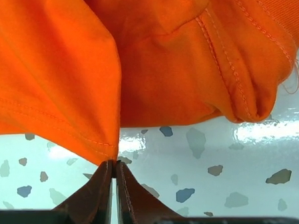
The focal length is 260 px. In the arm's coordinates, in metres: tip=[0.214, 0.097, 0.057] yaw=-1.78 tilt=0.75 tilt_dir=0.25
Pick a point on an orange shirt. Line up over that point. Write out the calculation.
Orange shirt: pixel (64, 72)
Where the gripper would land: (139, 147)
Offset right in the picture ≈ -0.039 m
Offset up in the picture ≈ 0.054 m
Picture right, in the arm's axes = (cos(yaw), sin(yaw)) = (cos(-1.78), sin(-1.78)) = (-0.208, -0.978)
Picture up, in the arm's axes = (-sin(yaw), cos(yaw)) = (0.978, -0.208)
Move = offset right × picture right + offset up × picture up = -0.039 × (-0.208, -0.978) + 0.054 × (0.978, -0.208) = (0.061, 0.027) m
New position = tip + move = (0.214, 0.097) + (0.061, 0.027) = (0.275, 0.124) m
Distance to move = √(0.061² + 0.027²) = 0.067 m
Lined up to begin with (within 0.02 m)? 0.067 ≥ 0.02, so no
